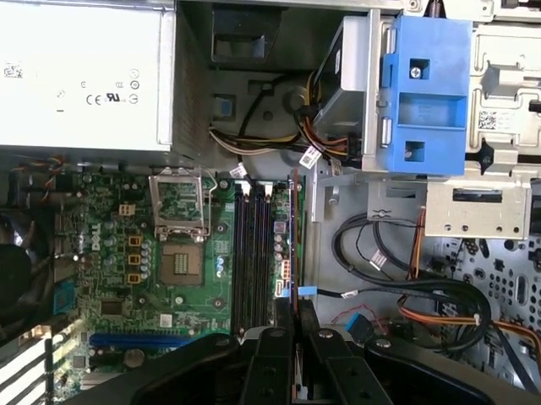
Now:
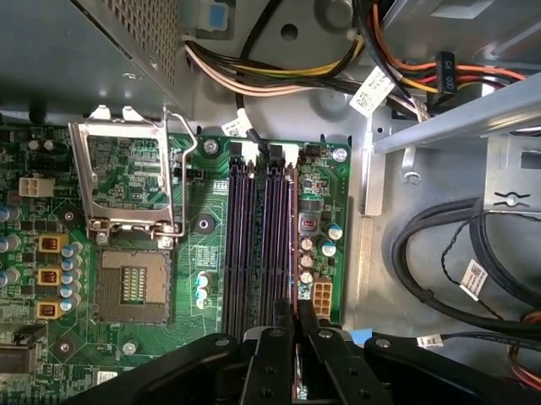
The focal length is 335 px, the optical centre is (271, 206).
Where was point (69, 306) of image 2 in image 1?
[146, 276]
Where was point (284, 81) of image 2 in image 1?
[264, 147]
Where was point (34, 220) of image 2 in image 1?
[124, 228]
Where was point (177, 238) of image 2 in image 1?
[206, 236]
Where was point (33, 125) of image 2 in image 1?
[122, 173]
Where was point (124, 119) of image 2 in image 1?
[178, 174]
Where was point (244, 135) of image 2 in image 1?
[242, 177]
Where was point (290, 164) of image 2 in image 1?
[268, 194]
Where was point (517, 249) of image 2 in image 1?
[406, 239]
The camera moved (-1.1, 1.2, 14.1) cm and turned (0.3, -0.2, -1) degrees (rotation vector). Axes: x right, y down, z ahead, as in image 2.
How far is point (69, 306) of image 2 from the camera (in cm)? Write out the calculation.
In image 1: (146, 276)
Lens distortion: small
Without the rotation = (146, 276) rotated by (-0.3, 0.2, 1) degrees = (146, 276)
Shift in x = 146 − 69 = 77 px
Pixels from centre = 146 − 271 = -125 px
Depth = (focal length × move right − pixels from centre × move ahead) / shift = (335 × (-1.1) − (-125) × 14.1) / 77 = (-368.5 − (-1762.5)) / 77 = 1394 / 77 = 18.1 cm
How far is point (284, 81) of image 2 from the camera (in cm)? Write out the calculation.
In image 1: (264, 147)
Lens distortion: small
Without the rotation = (264, 147) rotated by (-0.3, 0.2, 1) degrees = (266, 149)
Shift in y = 149 − 81 = 68 px
Pixels from centre = 149 − 206 = -57 px
Depth = (focal length × move down − pixels from centre × move ahead) / shift = (335 × 1.2 − (-57) × 14.1) / 68 = (402 − (-803.7)) / 68 = 1205.7 / 68 = 17.7 cm
